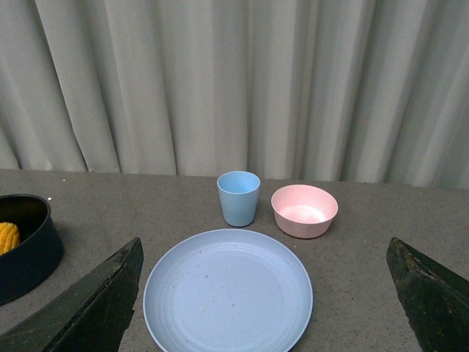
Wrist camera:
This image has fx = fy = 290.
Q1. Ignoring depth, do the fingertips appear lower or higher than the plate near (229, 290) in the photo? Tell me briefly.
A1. The fingertips are higher in the photo.

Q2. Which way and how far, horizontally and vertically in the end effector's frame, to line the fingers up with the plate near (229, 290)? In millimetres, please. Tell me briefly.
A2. Shift 17 millimetres to the left and 277 millimetres down.

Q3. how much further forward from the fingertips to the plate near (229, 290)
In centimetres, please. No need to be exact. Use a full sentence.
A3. Ignoring sideways offset, the plate near (229, 290) is ahead of the fingertips along the tool axis by 21 centimetres.

